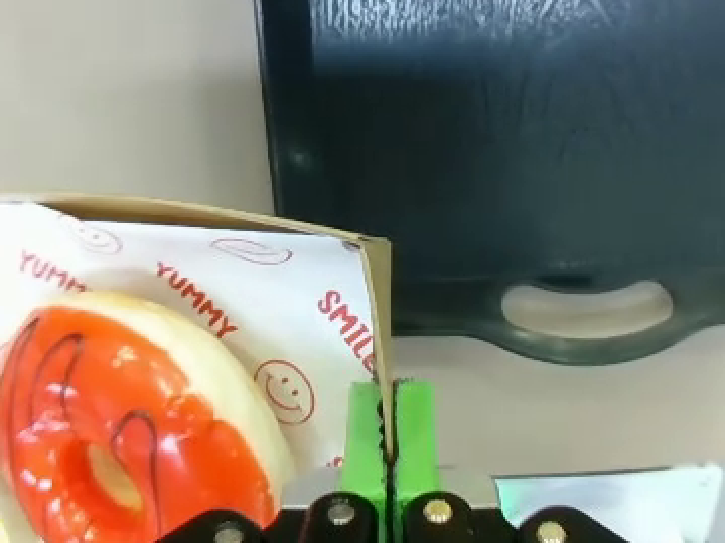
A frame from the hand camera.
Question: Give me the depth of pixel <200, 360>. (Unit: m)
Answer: Estimated at 0.144 meters.

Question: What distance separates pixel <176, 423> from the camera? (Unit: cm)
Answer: It's 14.1 centimeters away.

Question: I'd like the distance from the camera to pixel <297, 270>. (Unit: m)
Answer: Its depth is about 0.144 meters.

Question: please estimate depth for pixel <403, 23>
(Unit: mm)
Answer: Roughly 303 millimeters.

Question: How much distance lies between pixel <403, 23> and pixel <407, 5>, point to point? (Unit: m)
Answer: The distance is about 0.008 meters.

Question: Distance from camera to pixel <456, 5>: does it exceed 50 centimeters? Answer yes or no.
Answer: no

